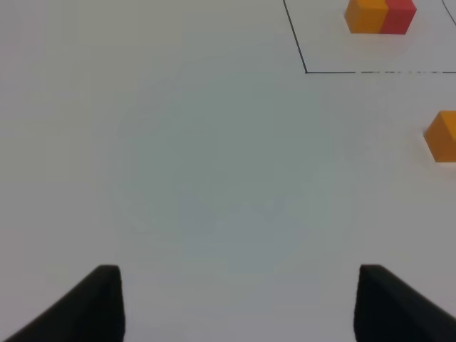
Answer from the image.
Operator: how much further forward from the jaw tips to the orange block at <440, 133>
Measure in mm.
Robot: 264 millimeters ahead.
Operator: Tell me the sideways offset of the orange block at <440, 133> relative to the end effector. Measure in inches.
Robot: 7.2 inches right, approximately.
